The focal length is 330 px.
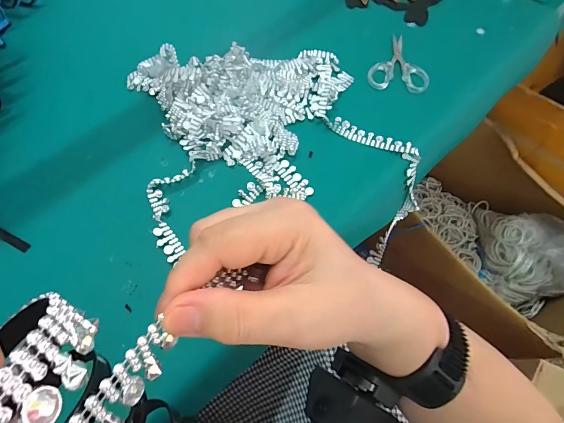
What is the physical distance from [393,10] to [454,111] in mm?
204

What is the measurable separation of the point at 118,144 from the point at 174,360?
277 millimetres

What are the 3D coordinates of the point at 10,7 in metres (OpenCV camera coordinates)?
(-0.439, -0.330, 0.496)

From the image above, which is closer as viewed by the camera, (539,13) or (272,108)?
(272,108)

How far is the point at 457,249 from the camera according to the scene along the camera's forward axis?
103.7 cm

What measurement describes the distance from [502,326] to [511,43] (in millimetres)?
555

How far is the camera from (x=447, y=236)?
41.34 inches

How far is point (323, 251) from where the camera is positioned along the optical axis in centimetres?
14.4

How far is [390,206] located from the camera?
0.441 meters

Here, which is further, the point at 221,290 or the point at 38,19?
the point at 38,19

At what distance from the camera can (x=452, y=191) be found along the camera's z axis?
118.2 cm

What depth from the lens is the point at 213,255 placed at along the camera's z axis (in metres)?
0.135

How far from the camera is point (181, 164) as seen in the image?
40.2 cm

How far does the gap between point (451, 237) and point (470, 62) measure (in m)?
0.664

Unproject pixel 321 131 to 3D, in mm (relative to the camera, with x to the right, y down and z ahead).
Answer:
(50, -104, 434)

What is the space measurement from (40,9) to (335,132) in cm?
53.0

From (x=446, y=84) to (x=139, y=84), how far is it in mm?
434

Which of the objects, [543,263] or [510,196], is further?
[510,196]

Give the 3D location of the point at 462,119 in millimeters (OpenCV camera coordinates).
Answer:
(258, -132, 497)

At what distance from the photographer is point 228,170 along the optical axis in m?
0.403

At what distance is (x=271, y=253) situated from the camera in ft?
0.457

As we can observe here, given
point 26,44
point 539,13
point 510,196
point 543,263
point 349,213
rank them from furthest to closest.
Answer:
point 510,196 → point 543,263 → point 539,13 → point 26,44 → point 349,213

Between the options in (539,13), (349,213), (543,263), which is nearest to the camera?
(349,213)
